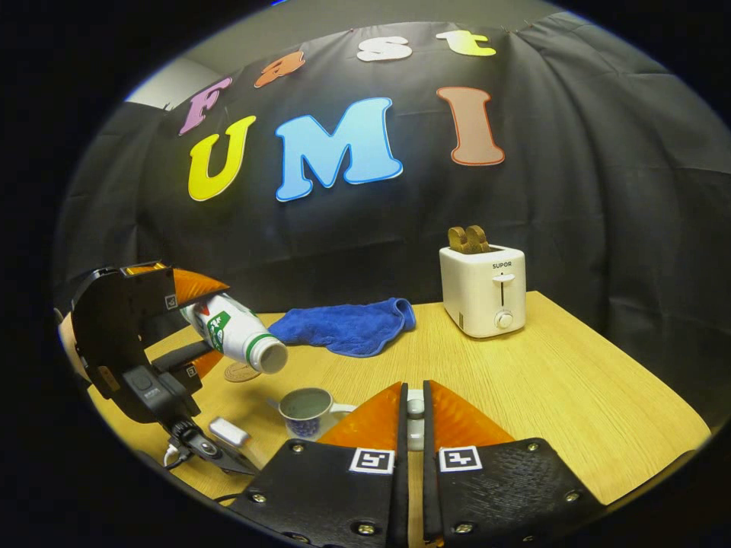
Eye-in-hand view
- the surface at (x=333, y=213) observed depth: 66 cm.
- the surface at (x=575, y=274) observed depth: 45 cm.
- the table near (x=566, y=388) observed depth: 19 cm.
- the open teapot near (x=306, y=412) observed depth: 21 cm.
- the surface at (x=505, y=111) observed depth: 49 cm.
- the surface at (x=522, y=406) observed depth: 19 cm.
